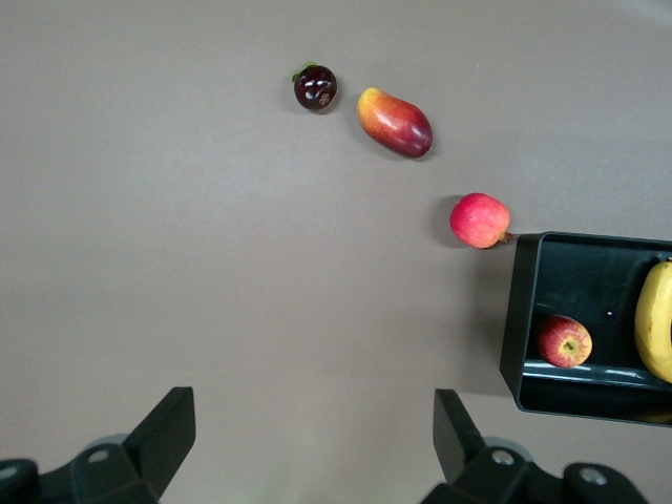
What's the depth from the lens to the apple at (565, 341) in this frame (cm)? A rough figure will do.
Around 56 cm.
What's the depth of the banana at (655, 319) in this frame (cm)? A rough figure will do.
Around 57 cm.
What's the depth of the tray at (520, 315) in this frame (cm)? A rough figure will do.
Around 56 cm.
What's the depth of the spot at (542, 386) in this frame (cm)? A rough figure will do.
Around 61 cm.
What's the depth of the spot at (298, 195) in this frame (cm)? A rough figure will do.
Around 63 cm.
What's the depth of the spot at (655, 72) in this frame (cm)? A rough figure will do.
Around 57 cm.
